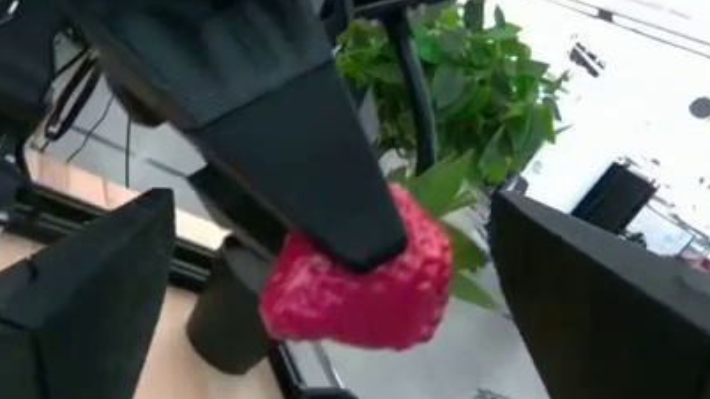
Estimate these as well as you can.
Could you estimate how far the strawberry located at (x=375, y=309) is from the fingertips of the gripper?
1.9 cm
